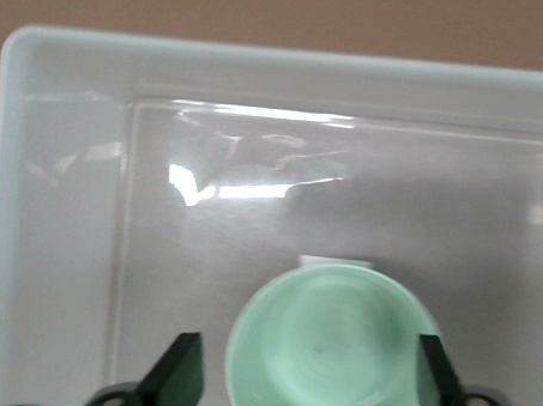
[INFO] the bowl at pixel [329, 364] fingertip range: 5.8 inches
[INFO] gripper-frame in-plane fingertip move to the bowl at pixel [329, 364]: right 0.2 inches / down 2.4 inches
